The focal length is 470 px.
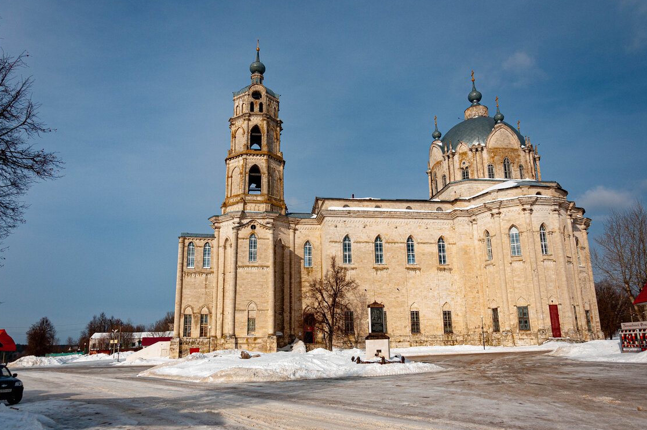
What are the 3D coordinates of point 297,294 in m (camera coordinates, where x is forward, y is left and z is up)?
(40.91, 2.29, -6.98)

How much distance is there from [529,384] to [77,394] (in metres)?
15.5

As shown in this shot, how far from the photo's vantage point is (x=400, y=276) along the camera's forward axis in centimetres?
4161

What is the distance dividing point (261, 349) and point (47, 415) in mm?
26313

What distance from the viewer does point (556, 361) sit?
77.1 ft

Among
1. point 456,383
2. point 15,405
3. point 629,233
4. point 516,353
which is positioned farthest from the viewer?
point 629,233

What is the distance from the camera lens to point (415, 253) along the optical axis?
42493 millimetres

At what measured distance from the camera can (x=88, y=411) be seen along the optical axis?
12186 millimetres

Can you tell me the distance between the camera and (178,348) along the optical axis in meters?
39.0

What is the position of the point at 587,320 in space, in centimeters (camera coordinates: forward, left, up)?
(3902, -2199, -880)

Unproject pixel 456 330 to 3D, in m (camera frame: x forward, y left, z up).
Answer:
(41.18, -11.67, -10.12)

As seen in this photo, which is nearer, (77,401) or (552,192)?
(77,401)

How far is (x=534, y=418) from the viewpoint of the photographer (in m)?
9.87

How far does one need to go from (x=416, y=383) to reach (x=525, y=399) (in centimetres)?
493

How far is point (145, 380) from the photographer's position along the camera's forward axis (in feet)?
69.6

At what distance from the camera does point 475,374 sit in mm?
19330

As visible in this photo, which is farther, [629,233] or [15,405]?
[629,233]

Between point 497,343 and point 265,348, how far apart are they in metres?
19.1

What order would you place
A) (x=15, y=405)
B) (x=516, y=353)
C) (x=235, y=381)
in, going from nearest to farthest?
1. (x=15, y=405)
2. (x=235, y=381)
3. (x=516, y=353)

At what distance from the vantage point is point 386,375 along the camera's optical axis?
20185 mm

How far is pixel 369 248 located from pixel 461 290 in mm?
9122

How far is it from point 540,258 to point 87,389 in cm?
3365

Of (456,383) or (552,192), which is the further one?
(552,192)
